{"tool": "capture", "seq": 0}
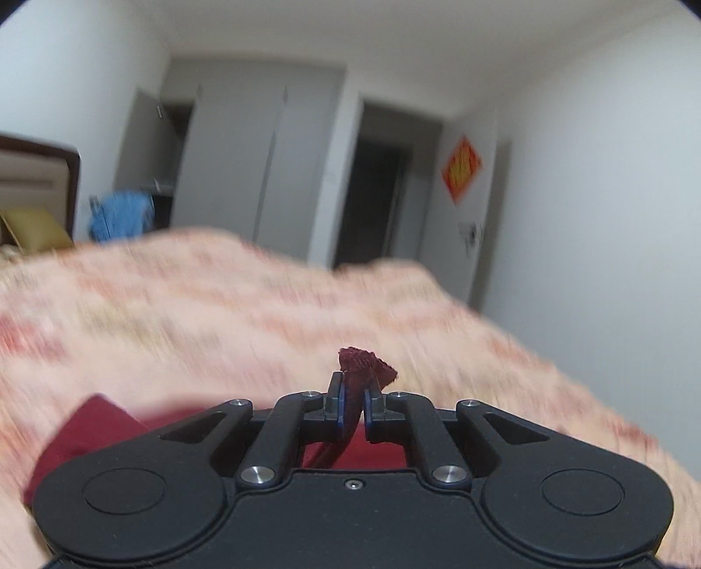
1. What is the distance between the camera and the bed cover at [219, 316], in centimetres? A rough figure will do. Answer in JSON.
{"result_cm": 63}
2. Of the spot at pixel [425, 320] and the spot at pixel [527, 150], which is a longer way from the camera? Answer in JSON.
{"result": "spot at pixel [527, 150]"}
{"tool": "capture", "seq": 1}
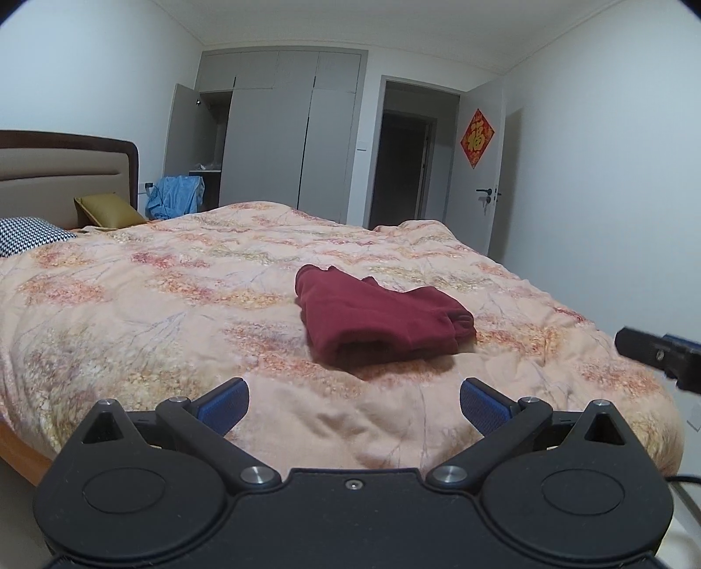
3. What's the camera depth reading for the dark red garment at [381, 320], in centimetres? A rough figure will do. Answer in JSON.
{"result_cm": 40}
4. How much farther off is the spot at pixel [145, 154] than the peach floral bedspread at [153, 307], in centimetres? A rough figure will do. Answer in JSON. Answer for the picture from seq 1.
{"result_cm": 174}
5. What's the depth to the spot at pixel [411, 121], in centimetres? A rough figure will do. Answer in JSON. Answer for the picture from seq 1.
{"result_cm": 420}
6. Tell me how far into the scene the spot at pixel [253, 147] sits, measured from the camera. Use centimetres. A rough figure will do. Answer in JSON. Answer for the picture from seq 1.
{"result_cm": 285}
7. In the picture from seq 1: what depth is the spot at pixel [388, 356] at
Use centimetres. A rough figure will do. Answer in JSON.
{"result_cm": 40}
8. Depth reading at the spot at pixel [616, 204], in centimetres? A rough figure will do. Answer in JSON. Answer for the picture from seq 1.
{"result_cm": 135}
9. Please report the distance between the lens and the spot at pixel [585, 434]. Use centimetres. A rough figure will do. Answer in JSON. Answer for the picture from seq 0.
{"result_cm": 36}
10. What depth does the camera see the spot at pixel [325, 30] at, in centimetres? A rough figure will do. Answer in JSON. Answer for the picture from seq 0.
{"result_cm": 217}
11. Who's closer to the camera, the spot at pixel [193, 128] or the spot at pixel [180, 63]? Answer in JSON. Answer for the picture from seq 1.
{"result": "spot at pixel [180, 63]"}
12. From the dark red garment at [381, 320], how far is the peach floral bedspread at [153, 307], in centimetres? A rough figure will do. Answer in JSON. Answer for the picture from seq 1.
{"result_cm": 35}
